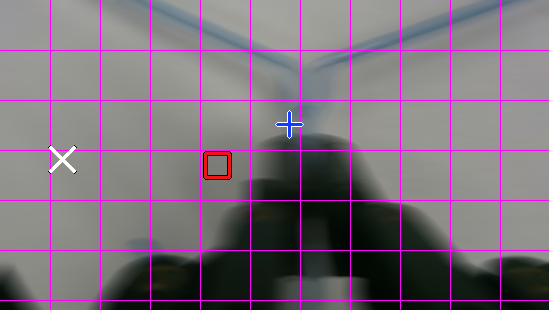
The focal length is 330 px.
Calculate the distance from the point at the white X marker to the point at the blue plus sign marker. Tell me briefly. Around 105 millimetres.
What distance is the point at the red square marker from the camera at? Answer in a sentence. The camera is 142 millimetres from the point at the red square marker.
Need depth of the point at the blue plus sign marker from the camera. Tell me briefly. 139 millimetres, roughly.
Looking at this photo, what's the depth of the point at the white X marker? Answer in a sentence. It's about 147 millimetres away.
